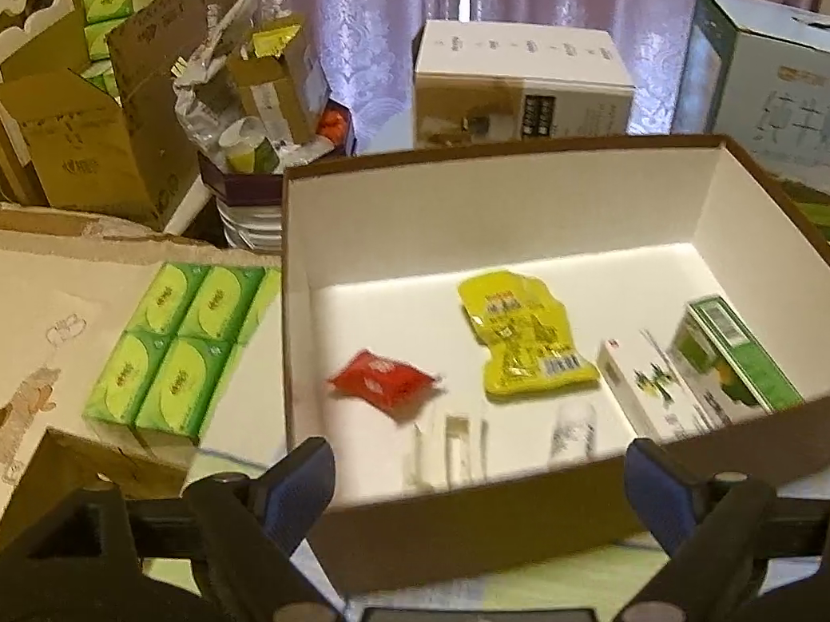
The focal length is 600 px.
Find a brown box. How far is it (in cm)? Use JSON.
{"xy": [631, 227], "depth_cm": 48.8}
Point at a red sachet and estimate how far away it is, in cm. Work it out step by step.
Pixel: (383, 382)
Edge pixels: (347, 365), (418, 398)
Apparent size = sqrt((418 - 347)^2 + (398 - 365)^2) = 78 px
Actual size ≈ 5.1 cm
Depth = focal length * actual size / apparent size = 600 * 5.1 / 78 = 39.2 cm
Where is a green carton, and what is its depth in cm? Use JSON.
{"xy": [117, 396], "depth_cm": 58.2}
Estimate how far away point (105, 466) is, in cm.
52.9
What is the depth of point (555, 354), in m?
0.411
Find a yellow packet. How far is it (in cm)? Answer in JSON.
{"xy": [516, 317], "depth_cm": 42.2}
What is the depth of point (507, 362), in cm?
40.4
